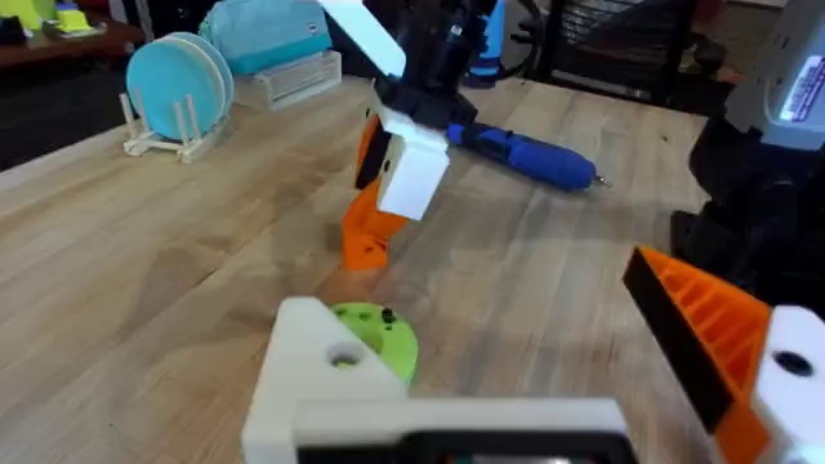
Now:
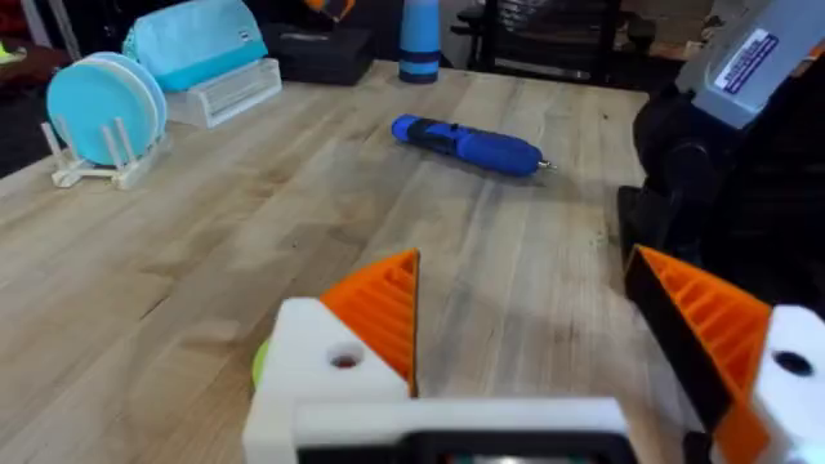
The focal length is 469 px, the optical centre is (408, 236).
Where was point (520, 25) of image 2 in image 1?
[582, 38]
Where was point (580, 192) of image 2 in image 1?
[632, 212]
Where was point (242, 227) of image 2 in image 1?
[294, 211]
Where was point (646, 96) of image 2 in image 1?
[705, 120]
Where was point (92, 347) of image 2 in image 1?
[147, 307]
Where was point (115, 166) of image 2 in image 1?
[181, 141]
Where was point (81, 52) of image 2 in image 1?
[155, 30]
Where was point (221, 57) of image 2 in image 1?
[288, 46]
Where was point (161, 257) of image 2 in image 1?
[216, 231]
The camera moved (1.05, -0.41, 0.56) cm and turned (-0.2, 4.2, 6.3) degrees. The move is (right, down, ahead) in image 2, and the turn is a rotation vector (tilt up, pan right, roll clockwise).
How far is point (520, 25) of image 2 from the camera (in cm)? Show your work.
Same point in image 1: (582, 38)
Lens distortion: small
Corrected for the turn = (582, 38) rotated by (0.2, -4.2, -6.3) degrees = (522, 25)
Shift in x = 522 - 520 = 2 px, too small to triangulate
Depth by eye ≈ 164.4 cm
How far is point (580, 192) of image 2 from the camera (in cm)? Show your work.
Same point in image 1: (632, 212)
Lens distortion: small
Corrected for the turn = (632, 212) rotated by (0.2, -4.2, -6.3) degrees = (587, 189)
Shift in x = 587 - 580 = 7 px, too small to triangulate
Depth by eye ≈ 56.4 cm
